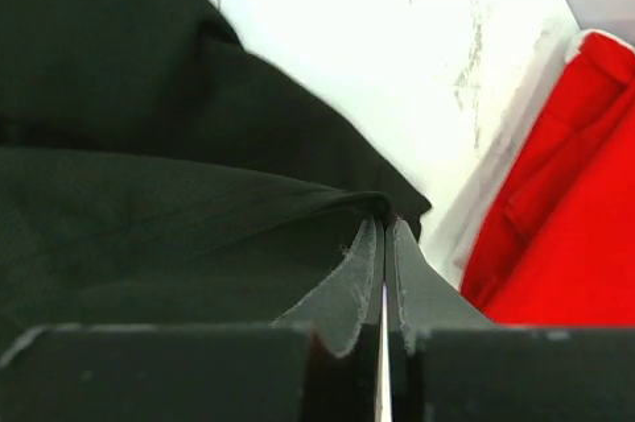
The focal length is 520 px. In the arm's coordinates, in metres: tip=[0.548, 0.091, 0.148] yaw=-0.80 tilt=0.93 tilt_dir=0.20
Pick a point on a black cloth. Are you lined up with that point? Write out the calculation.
Black cloth: at (161, 180)
Spot straight below the gripper: (255, 185)
Gap right in the picture ≈ -0.037 m
Gap up in the picture ≈ 0.005 m
Picture right, in the arm's axes = (cos(yaw), sin(yaw)) = (cos(-0.80), sin(-0.80)) = (0.697, -0.717)
Picture up, in the arm's axes = (-sin(yaw), cos(yaw)) = (0.717, 0.697)
Move = gap right × picture right + gap up × picture up = -0.037 × (0.697, -0.717) + 0.005 × (0.717, 0.697) = (-0.022, 0.030) m
New position = tip + move = (0.548, 0.091) + (-0.022, 0.030) = (0.526, 0.121) m
Distance to move = √((-0.022)² + 0.030²) = 0.037 m
Lined up (within 0.02 m)? 0.037 ≥ 0.02, so no
